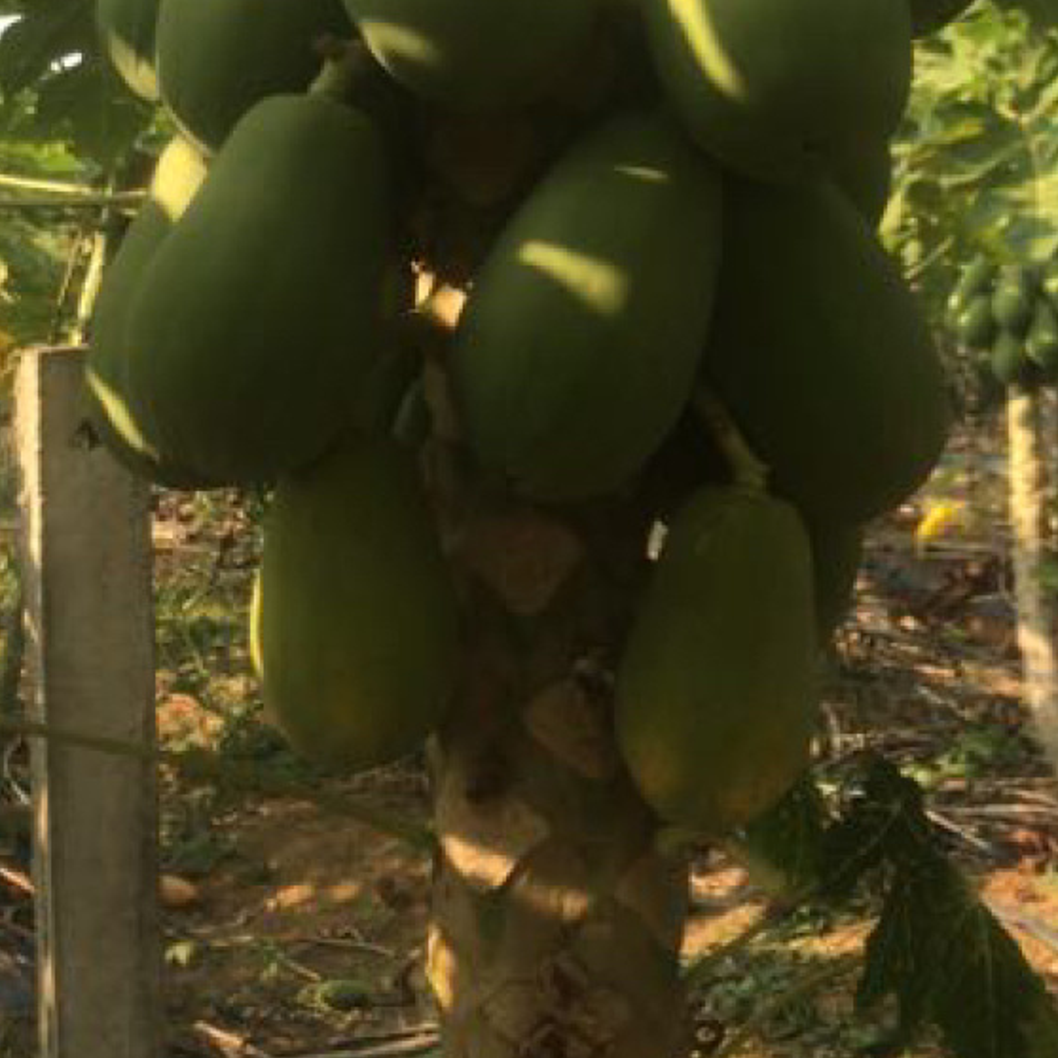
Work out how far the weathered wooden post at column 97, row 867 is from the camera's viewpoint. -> 297.4cm.
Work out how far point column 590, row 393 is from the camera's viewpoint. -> 202.6cm.
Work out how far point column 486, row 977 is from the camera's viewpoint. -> 218.4cm.
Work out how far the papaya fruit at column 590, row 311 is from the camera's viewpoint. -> 202.6cm.
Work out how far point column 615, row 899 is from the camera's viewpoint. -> 218.0cm.
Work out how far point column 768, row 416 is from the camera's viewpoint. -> 213.6cm.
